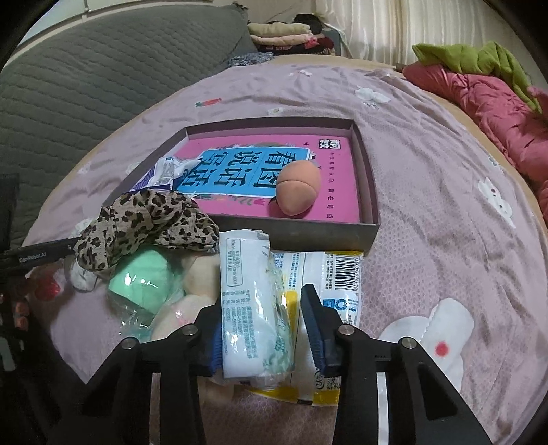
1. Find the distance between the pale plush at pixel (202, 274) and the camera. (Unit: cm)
Roughly 11.6 cm from the viewpoint.
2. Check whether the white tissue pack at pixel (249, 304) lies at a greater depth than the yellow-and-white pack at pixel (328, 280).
no
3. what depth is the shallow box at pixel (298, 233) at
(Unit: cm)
Its depth is about 15.3 cm.
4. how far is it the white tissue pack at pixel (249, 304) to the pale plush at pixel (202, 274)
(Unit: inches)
About 1.6 in apart.
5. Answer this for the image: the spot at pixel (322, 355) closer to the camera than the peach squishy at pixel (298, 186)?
yes
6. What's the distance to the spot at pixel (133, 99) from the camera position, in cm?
Somewhere near 55.2 cm.
